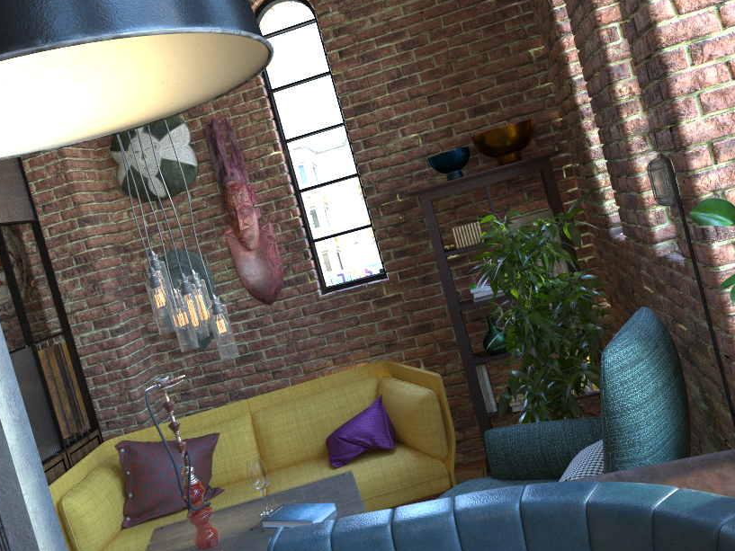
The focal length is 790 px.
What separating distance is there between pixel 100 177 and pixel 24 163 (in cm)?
45

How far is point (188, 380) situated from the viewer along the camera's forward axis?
15.9 feet

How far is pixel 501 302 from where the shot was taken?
4.55 meters

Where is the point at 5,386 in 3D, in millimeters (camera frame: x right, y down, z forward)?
(-1618, 497, 3462)

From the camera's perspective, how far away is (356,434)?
13.7ft

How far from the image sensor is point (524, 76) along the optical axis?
4.39 metres

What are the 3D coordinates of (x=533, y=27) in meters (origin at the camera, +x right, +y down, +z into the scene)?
(0.90, -1.35, 4.35)

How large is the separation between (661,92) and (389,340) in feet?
8.90

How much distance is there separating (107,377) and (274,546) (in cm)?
266

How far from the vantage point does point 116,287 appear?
15.0 ft

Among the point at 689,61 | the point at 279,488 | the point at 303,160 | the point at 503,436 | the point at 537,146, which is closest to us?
the point at 689,61

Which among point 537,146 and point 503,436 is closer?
point 503,436

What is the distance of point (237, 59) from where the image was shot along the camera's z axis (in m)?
1.07

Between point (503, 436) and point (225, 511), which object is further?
point (225, 511)

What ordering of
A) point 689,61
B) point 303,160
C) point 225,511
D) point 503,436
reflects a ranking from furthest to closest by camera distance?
point 303,160
point 225,511
point 503,436
point 689,61

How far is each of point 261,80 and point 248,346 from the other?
1590mm

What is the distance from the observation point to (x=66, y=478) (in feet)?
12.8

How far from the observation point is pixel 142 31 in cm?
72

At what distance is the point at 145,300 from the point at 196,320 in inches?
73.9

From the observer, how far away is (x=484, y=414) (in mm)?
4290

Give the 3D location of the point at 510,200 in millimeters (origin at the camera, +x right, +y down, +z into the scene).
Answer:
(793, -417, 4477)

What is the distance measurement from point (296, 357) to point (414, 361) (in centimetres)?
70

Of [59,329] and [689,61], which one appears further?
[59,329]
